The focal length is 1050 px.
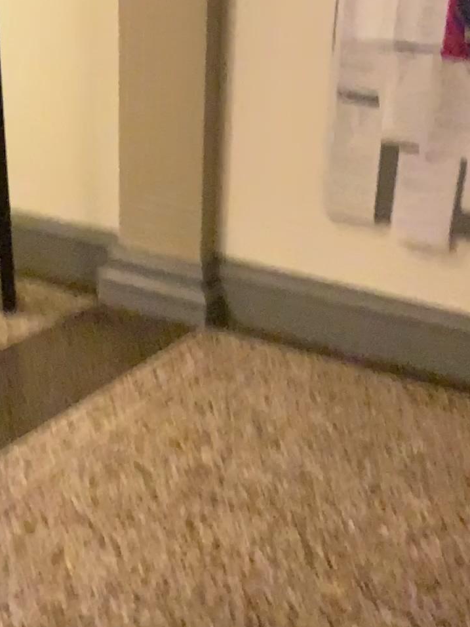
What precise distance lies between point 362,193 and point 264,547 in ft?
4.54

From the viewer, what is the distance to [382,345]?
12.1ft

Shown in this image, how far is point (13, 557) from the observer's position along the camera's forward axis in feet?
8.52

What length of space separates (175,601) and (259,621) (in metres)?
0.21

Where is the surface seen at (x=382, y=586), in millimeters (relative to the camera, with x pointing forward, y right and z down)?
(2545, 363, 673)

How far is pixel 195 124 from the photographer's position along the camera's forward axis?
374cm

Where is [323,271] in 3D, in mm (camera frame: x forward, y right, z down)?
(3719, 312, -144)

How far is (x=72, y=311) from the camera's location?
13.6 ft

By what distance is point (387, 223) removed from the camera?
11.6ft

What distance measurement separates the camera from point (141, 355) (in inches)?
149

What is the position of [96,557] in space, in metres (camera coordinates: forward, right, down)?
(2.61, -0.35, 0.62)

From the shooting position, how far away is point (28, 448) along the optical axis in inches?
122

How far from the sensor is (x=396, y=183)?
3.48 metres

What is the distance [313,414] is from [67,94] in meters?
1.62

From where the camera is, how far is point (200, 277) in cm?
392
